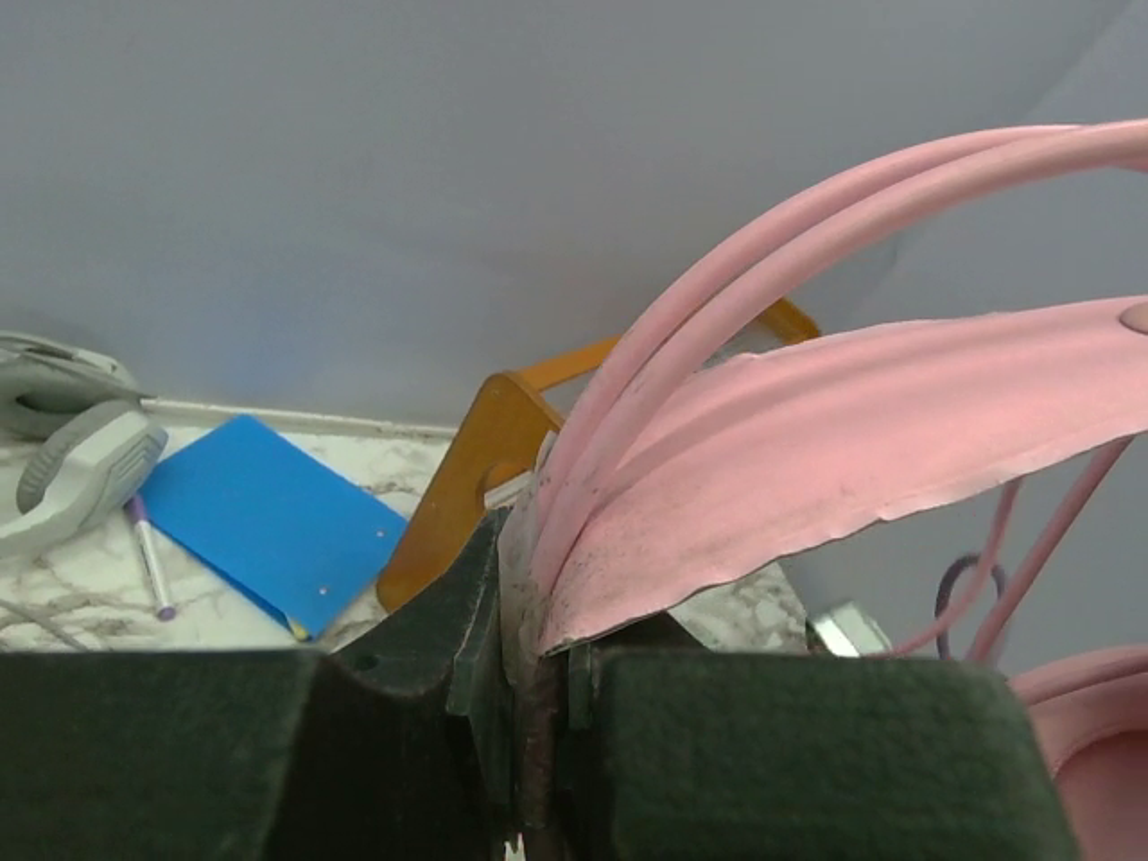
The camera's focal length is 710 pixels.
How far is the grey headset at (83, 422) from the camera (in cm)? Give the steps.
True size ≈ 15.1 cm
Edge pixels: (83, 350), (83, 530)
Size in pixels = 530 − 350 = 180 px
Distance from the camera = focal length × true size ÷ size in pixels = 710 × 15.1 ÷ 180 = 59.6 cm
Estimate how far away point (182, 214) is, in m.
0.568
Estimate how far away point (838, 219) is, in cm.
8.6
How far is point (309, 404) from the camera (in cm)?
78.1
